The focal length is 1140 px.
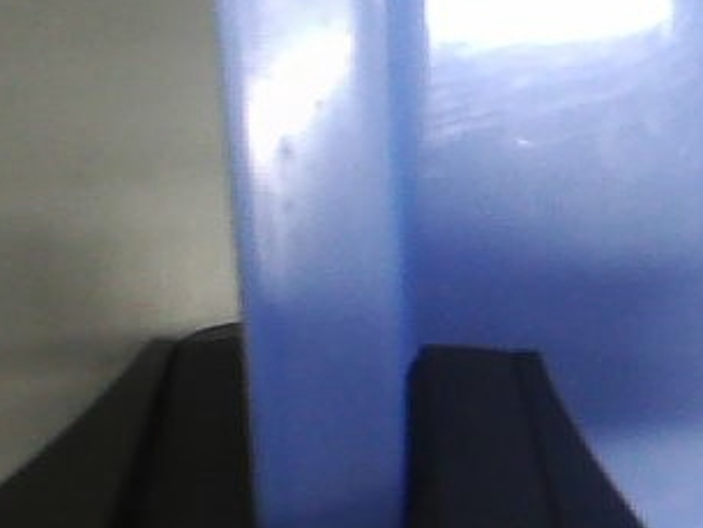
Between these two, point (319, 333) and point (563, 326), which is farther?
point (563, 326)

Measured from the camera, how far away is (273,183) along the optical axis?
0.088 metres

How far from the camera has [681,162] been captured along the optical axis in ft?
0.439

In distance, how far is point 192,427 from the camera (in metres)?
0.096

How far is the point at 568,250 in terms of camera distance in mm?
135

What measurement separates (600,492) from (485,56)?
56 millimetres

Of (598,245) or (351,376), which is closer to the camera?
(351,376)

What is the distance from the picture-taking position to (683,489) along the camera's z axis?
0.489 feet

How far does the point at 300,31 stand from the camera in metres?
0.085

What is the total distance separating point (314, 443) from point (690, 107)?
67 mm

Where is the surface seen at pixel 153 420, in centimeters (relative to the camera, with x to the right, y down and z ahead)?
(-1.6, 1.3, 9.5)

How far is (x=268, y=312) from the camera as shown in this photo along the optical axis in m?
0.090

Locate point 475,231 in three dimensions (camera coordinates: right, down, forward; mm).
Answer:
(15, -4, 134)

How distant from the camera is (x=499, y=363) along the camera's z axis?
0.359 feet

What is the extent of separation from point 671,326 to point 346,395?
62 millimetres

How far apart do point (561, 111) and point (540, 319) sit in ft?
0.081

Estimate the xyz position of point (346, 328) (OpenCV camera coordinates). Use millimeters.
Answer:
(0, 5, 91)

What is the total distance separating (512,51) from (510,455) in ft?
0.173

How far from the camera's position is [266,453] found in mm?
90

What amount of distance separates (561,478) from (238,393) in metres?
0.028

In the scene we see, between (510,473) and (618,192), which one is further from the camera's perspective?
(618,192)
